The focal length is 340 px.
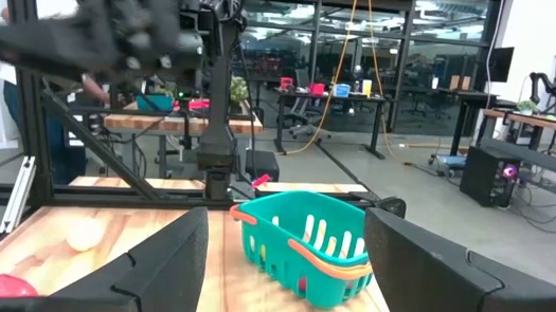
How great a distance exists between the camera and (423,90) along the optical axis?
488.9 centimetres

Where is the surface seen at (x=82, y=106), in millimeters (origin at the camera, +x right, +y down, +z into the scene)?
(-1026, -261, 1755)

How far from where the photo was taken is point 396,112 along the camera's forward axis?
5.17 metres

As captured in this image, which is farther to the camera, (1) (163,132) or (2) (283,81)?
(2) (283,81)

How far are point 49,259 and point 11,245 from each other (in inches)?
3.37

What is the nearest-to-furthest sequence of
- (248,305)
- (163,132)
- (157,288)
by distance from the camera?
(157,288)
(248,305)
(163,132)

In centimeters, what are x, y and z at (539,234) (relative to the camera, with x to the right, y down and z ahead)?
(214.8, 64.5, 285.9)

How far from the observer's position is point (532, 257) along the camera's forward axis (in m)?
2.48

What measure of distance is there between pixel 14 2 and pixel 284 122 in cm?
459.3

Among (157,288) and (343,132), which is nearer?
(157,288)

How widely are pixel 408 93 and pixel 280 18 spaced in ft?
7.02

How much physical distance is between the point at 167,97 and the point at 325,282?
1.77m

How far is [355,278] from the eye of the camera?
43.2 cm

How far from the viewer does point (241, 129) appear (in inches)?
64.74

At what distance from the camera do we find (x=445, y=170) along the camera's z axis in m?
4.23

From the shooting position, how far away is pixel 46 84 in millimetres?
630

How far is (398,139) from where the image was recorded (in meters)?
5.30

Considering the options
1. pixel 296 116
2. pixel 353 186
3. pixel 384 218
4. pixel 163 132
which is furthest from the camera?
pixel 296 116

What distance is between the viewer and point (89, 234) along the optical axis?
0.55 metres

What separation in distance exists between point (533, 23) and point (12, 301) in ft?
16.97

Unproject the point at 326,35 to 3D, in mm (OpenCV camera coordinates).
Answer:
(658, -1643, 4732)

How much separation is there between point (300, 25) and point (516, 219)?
10.982 feet

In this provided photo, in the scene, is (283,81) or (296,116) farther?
(296,116)
